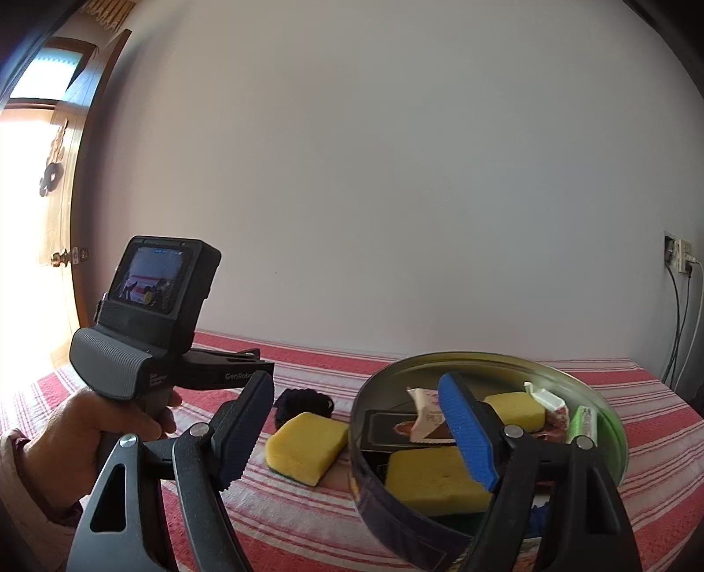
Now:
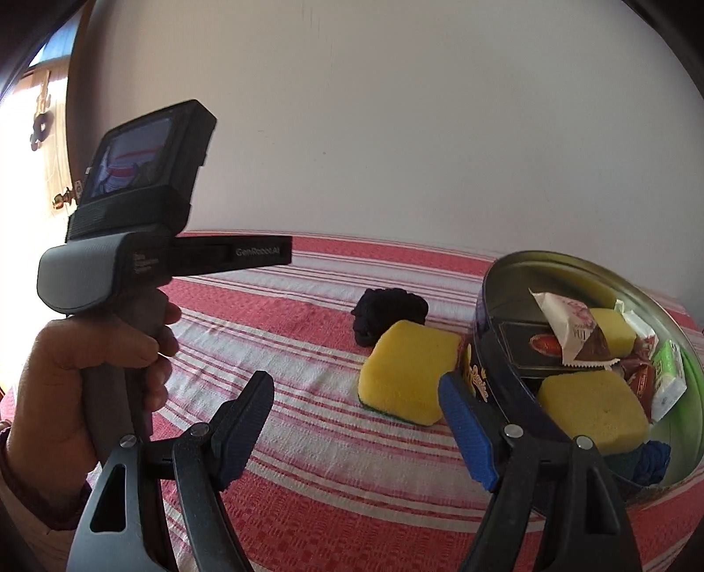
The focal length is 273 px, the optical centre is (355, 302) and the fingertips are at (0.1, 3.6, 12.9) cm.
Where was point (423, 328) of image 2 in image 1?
[320, 418]
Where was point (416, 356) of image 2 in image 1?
[309, 437]
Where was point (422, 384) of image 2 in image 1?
[311, 458]
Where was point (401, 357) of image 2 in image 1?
[297, 437]
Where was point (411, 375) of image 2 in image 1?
[304, 450]
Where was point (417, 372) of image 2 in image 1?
[308, 448]
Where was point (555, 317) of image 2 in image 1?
[417, 407]
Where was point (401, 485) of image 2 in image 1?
[288, 524]
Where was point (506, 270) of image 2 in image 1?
[402, 373]
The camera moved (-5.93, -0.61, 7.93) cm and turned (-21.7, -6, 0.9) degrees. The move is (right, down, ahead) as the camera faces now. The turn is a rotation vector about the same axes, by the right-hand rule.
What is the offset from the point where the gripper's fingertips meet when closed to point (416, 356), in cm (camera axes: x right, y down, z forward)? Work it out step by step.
In image 1: (309, 437)
Lens distortion: too large to triangulate
Estimated depth ≈ 18.7 cm
Right of the camera ≈ 4.3 cm
Down from the camera ≈ 3.8 cm
From the fingertips = (right, down, depth) − fingertips = (4.3, 3.8, 18.7) − (0.1, 3.6, 12.9) = (4.2, 0.2, 5.8) cm
Between the fingers? no
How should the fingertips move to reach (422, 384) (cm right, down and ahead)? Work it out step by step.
In image 1: (311, 458)
Lens distortion: too large to triangulate
Estimated depth ≈ 16.9 cm
Right of the camera ≈ 4.4 cm
Down from the camera ≈ 5.4 cm
From the fingertips = (right, down, depth) − fingertips = (4.4, 5.4, 16.9) − (0.1, 3.6, 12.9) = (4.3, 1.8, 4.0) cm
Between the fingers? no
